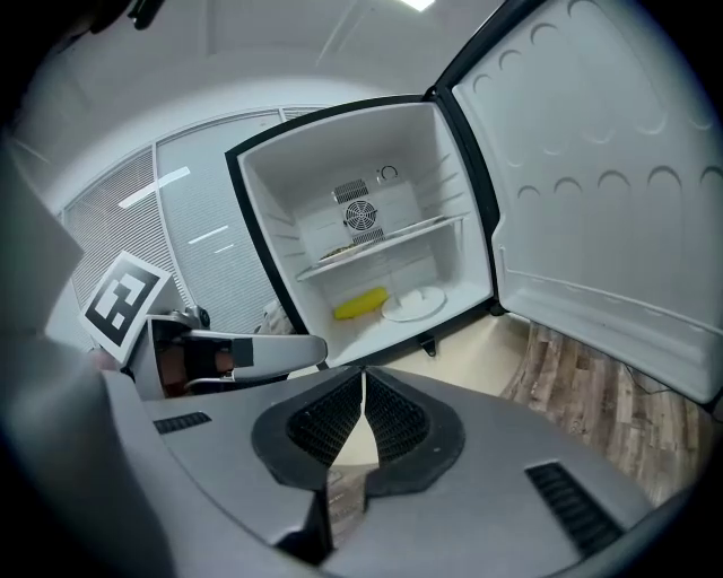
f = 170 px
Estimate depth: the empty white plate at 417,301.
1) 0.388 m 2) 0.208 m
1) 0.388 m
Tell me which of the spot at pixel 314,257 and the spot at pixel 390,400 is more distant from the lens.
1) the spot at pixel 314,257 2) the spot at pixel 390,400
1) the spot at pixel 314,257
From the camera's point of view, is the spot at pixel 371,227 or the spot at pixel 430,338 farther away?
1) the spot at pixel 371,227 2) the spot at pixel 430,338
1) the spot at pixel 371,227
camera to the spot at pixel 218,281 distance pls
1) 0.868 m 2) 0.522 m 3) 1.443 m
1) 0.868 m
